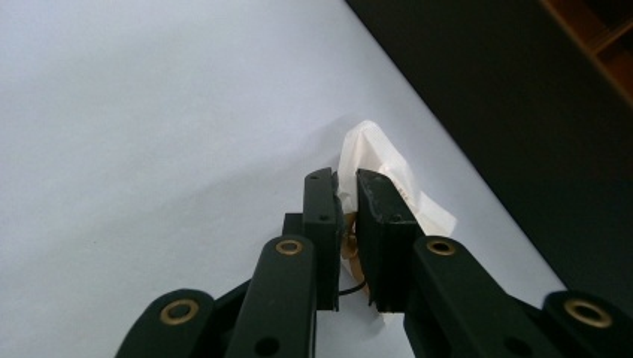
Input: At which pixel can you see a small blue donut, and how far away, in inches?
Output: Not visible
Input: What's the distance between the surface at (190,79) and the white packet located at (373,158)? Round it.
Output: ~3 inches
